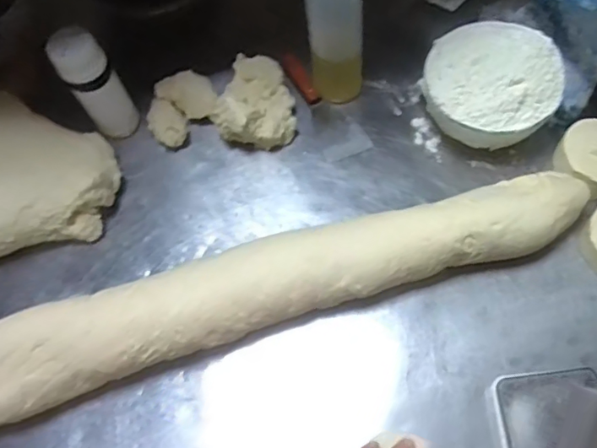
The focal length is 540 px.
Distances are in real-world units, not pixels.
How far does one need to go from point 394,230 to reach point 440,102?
0.692 feet

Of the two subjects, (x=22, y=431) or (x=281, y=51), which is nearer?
(x=22, y=431)

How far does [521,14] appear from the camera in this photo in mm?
868

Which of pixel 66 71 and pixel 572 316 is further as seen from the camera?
pixel 66 71

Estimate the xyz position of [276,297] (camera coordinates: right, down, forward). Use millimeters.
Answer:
(-24, 92, 659)

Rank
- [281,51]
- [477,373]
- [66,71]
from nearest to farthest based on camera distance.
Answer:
1. [477,373]
2. [66,71]
3. [281,51]

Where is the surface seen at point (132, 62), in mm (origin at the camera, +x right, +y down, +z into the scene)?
(-244, -236, 898)

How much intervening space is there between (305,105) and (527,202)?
14.90 inches

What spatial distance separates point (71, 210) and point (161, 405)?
0.945 feet

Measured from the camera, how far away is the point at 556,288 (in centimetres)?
69.2

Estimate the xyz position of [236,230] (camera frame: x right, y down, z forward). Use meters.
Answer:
(-0.085, 0.014, 0.792)

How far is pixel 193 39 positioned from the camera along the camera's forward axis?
0.932 metres

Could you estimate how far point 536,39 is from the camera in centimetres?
75.2

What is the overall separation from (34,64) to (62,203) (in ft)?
1.020

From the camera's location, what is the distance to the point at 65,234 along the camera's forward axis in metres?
0.787

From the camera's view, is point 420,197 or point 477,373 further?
point 420,197

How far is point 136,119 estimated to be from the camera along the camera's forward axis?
89.3 centimetres

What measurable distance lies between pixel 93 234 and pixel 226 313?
0.270 meters

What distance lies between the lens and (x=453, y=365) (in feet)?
2.181

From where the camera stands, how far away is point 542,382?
0.602m

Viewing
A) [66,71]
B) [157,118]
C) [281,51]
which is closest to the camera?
[66,71]

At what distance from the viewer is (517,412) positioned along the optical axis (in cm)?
58.8

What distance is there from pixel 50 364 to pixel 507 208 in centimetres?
58.0
